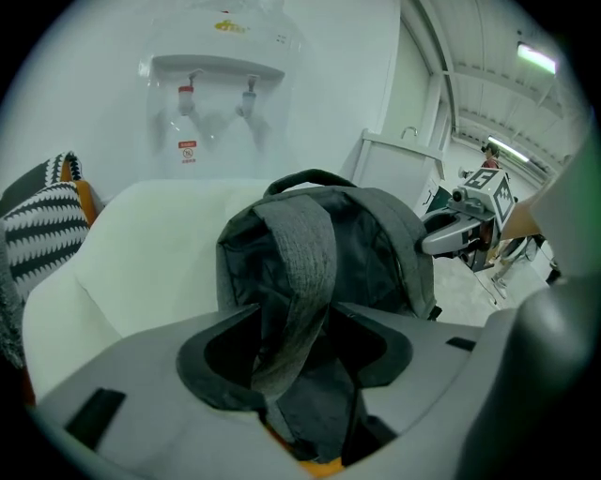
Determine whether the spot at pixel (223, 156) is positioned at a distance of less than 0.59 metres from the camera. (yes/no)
Yes.
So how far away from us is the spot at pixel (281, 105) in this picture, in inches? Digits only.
9.3
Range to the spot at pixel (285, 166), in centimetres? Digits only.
64.6
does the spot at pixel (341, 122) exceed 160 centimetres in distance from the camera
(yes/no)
No.
